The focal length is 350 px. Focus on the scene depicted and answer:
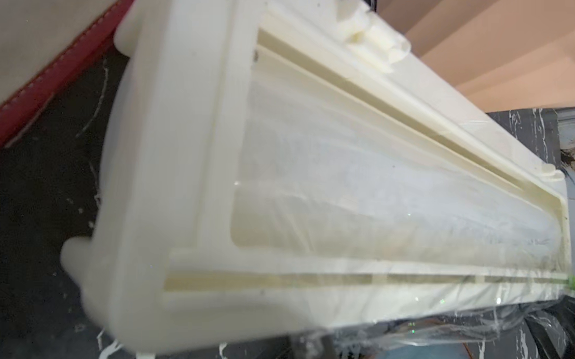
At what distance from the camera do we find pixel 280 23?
0.082 m

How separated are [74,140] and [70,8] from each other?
1.62 inches

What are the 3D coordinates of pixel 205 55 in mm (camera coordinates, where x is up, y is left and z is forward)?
(23, 16, 69)

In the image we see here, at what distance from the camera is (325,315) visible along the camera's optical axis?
0.290 ft

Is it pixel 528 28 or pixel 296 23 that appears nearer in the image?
pixel 296 23

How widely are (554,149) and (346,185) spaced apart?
65.7cm

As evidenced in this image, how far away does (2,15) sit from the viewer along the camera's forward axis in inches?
4.22

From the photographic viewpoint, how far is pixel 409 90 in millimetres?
113

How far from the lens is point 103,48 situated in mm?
129

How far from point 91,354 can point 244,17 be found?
0.382ft

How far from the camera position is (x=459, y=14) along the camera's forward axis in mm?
183

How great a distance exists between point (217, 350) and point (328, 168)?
0.332 feet

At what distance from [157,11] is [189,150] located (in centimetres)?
2.6

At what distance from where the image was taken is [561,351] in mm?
265

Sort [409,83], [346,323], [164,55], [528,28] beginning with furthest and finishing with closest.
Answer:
[528,28], [409,83], [346,323], [164,55]

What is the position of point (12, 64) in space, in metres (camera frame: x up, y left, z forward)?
(0.033, 0.082, 0.109)

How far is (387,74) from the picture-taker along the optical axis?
0.346 ft

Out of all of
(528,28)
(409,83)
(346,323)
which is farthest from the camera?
(528,28)

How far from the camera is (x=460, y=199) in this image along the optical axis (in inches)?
5.65

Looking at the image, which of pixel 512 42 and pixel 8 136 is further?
pixel 512 42

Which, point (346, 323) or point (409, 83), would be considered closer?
point (346, 323)

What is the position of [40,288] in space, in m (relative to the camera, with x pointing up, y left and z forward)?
(-0.032, 0.077, 0.119)
